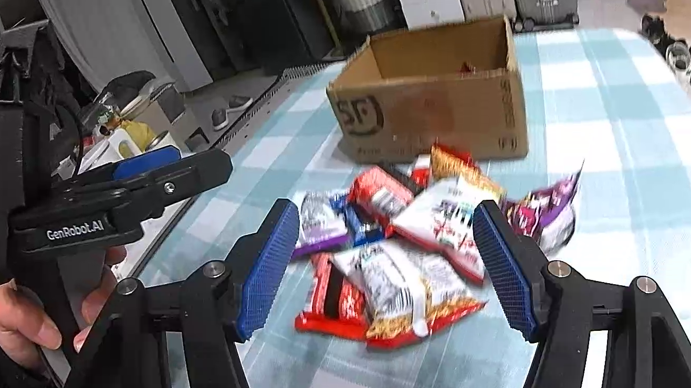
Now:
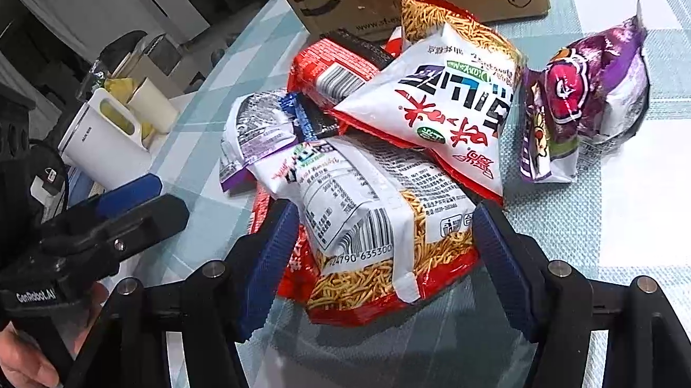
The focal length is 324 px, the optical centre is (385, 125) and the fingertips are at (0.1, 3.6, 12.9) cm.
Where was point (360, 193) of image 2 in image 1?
[396, 278]
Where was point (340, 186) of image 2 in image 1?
[386, 274]
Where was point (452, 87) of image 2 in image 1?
[461, 215]
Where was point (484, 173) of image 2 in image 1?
[473, 265]
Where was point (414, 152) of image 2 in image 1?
[433, 252]
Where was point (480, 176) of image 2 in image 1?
[471, 267]
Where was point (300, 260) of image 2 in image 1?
[356, 308]
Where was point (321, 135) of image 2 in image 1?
[368, 232]
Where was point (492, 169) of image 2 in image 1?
[478, 263]
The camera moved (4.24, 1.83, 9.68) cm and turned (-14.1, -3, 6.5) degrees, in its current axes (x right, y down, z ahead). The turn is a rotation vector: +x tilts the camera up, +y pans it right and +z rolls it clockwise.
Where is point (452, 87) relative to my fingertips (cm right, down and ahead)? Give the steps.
Same point in image 1: (461, 215)
Lens distortion: too large to triangulate
Estimated depth ~ 13.0 cm
Right of the camera = (x - centre x) * depth / focal length = (452 - 385) * 13.0 / 324 = 2.7 cm
Down from the camera = (y - centre y) * depth / focal length = (87 - 125) * 13.0 / 324 = -1.5 cm
Offset = (right, down, depth) - fingertips = (2.7, -1.5, 13.0) - (0.1, 3.6, 12.9) = (2.6, -5.1, 0.1) cm
Between the fingers? no
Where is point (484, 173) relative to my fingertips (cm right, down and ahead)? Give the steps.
Same point in image 1: (473, 265)
Lens distortion: too large to triangulate
Estimated depth ~ 13.0 cm
Right of the camera = (x - centre x) * depth / focal length = (484 - 385) * 13.0 / 324 = 4.0 cm
Down from the camera = (y - centre y) * depth / focal length = (173 - 125) * 13.0 / 324 = 1.9 cm
Offset = (right, down, depth) - fingertips = (4.0, 1.9, 13.0) - (0.1, 3.6, 12.9) = (3.9, -1.7, 0.1) cm
Between the fingers? maybe
